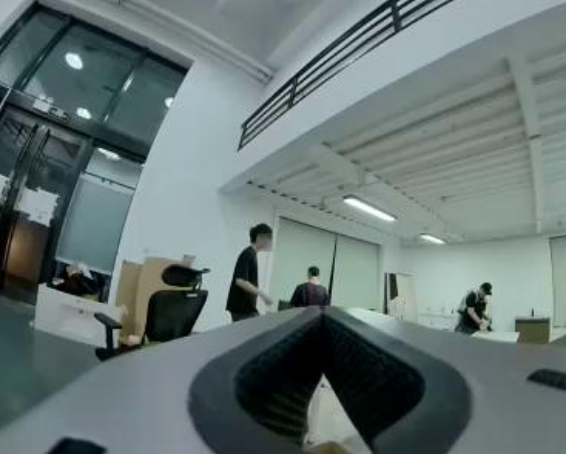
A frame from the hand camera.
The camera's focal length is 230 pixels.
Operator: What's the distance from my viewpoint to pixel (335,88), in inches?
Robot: 66.1 inches
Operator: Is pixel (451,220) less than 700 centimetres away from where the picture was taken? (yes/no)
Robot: Yes
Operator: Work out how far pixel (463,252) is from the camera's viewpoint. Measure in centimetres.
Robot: 494.2 centimetres
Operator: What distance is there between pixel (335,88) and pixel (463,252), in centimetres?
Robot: 562.9 centimetres
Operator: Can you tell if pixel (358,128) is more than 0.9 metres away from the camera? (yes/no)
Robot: Yes
